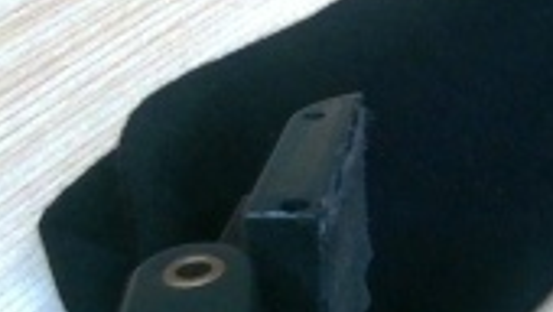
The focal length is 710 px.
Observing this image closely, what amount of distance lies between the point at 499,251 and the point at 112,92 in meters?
0.092

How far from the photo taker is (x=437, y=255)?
0.130 m

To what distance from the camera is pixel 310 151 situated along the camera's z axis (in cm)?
8.9

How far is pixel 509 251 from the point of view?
13.8cm

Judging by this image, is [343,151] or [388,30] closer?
[343,151]

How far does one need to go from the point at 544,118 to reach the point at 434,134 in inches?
1.04

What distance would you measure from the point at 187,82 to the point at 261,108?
0.017 metres

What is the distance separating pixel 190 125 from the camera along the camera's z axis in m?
0.143

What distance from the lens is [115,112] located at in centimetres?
16.4

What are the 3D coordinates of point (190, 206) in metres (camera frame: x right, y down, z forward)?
(-0.014, 0.009, 0.130)

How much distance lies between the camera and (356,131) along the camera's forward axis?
9.6 cm

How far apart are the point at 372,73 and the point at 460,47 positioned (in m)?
0.022

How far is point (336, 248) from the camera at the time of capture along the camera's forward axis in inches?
3.21

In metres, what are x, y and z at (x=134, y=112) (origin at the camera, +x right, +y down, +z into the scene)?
(-0.027, -0.009, 0.151)

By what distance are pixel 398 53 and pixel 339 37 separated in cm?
1.4

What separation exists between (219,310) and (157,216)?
60 mm

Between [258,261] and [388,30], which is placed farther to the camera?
[388,30]

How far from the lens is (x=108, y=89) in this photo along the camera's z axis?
0.550 ft

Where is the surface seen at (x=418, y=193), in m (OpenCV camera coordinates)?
(0.028, 0.007, 0.138)

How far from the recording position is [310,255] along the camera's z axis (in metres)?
0.075
